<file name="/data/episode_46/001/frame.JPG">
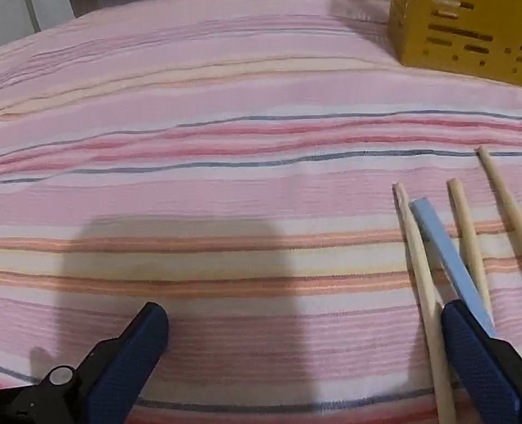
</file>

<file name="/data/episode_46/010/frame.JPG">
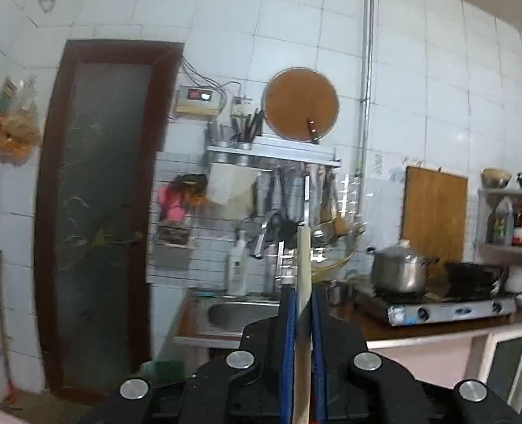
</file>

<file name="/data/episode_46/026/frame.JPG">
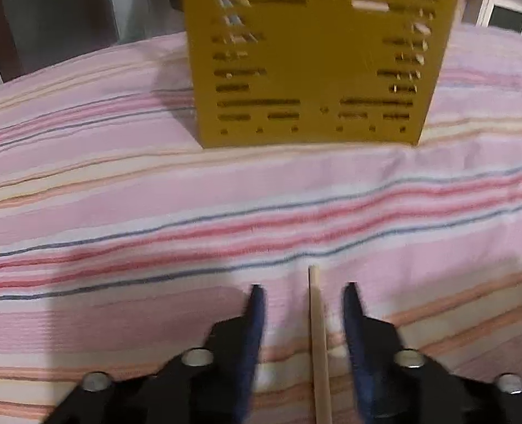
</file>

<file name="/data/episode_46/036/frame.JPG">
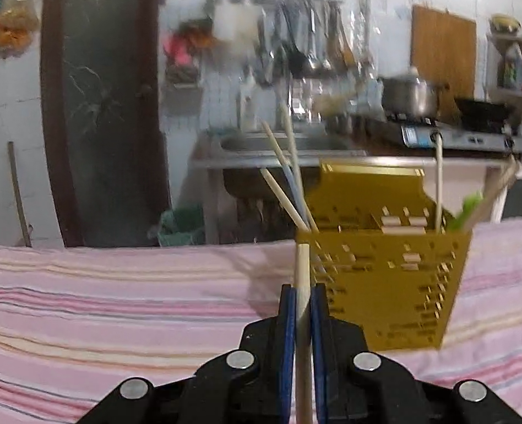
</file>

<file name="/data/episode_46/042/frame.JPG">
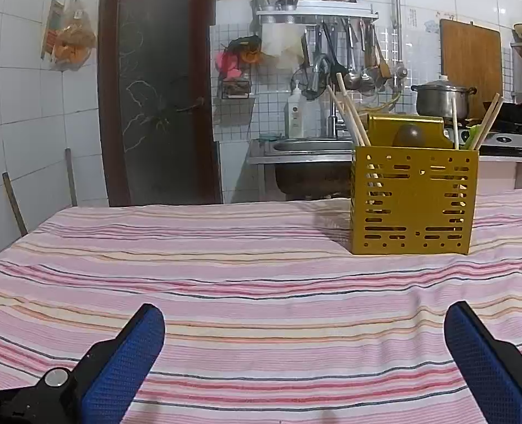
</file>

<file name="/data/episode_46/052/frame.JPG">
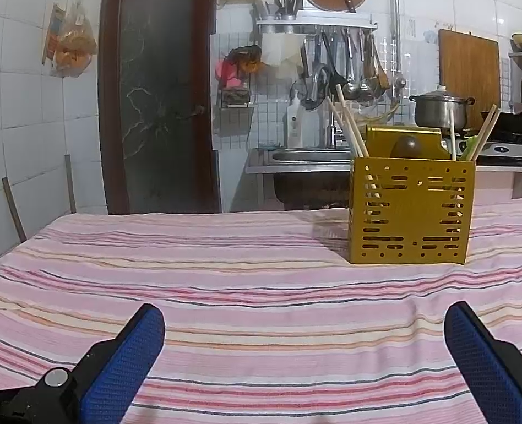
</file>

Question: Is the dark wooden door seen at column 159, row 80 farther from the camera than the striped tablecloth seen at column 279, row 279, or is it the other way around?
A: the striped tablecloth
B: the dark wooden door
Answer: B

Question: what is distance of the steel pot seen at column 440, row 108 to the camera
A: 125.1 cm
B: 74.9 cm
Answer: A

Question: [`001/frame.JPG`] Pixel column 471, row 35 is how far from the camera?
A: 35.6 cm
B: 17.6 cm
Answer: B

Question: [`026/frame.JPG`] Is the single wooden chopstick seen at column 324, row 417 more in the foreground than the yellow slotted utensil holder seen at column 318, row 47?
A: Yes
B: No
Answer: A

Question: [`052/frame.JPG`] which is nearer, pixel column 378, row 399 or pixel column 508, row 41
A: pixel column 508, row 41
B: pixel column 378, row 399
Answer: B

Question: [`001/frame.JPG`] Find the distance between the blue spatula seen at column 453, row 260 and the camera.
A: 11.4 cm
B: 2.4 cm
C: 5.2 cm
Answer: A

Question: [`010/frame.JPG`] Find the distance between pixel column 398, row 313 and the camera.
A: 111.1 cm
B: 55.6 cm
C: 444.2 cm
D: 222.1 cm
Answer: A

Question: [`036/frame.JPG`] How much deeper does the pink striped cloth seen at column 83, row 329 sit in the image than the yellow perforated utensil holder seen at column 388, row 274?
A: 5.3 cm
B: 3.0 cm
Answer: A

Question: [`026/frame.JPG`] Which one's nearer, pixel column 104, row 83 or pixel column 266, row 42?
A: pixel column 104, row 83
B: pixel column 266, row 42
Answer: B

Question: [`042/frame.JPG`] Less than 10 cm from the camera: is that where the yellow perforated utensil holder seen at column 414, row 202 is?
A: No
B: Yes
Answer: A

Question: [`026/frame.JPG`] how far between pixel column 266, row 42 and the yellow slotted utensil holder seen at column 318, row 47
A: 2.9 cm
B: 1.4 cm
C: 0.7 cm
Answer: A

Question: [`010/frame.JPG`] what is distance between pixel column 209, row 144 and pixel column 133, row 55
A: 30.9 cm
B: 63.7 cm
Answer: B

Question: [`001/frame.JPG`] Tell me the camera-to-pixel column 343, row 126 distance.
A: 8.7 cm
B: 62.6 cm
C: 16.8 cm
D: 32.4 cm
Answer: C

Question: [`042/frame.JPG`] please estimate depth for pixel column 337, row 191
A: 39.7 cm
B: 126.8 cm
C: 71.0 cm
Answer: B

